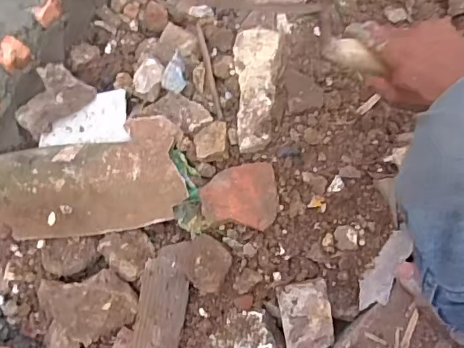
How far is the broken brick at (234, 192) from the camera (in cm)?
64.8
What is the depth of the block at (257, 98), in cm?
67.6
